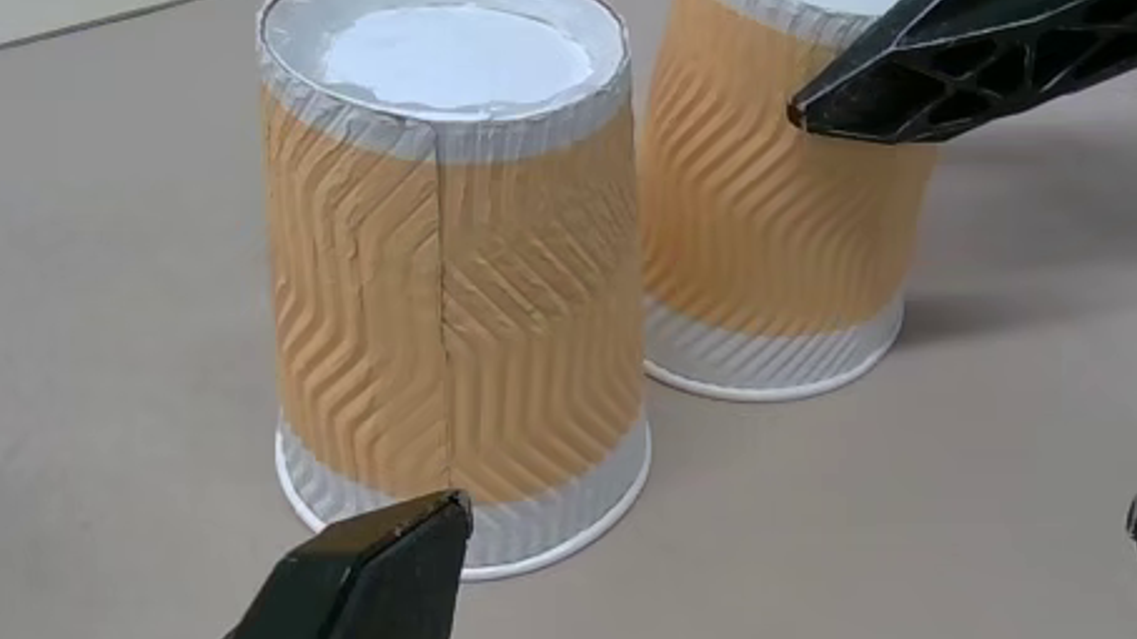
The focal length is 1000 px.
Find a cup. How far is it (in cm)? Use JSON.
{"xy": [447, 98], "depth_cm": 14.1}
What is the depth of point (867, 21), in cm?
17.0
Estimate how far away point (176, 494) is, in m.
0.193
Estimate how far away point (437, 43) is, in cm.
15.1
